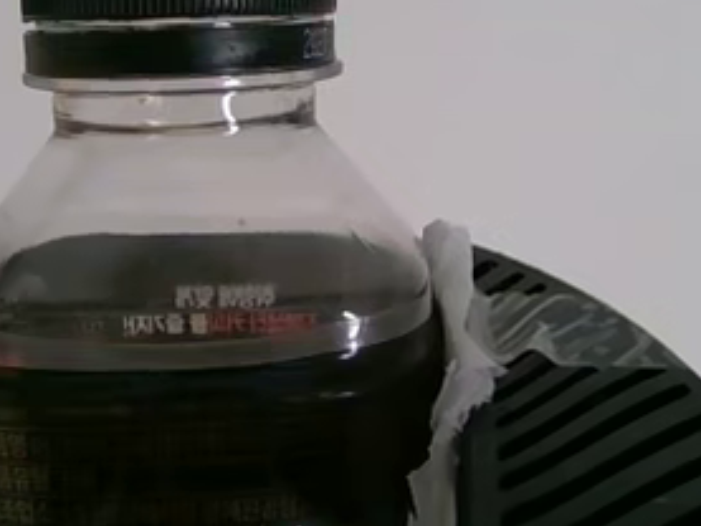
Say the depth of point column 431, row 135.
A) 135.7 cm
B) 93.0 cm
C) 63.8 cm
C)
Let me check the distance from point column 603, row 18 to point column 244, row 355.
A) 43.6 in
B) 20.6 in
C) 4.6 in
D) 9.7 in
B)
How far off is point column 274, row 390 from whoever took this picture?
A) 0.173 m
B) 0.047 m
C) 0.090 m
C)
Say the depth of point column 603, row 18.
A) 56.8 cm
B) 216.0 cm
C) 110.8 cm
A)
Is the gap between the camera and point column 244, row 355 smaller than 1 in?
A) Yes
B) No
B)
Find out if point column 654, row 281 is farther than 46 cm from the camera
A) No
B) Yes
B)
